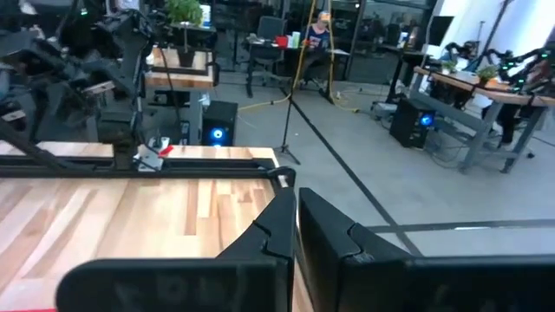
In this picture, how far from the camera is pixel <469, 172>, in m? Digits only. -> 2.99
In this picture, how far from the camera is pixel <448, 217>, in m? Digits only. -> 2.20
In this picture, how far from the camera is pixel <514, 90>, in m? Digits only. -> 2.74
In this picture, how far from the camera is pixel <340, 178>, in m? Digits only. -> 2.56
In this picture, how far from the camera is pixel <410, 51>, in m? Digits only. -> 3.96
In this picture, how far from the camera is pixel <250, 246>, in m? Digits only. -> 0.06
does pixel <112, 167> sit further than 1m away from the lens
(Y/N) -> N.
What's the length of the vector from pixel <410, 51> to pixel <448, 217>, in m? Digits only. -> 2.68
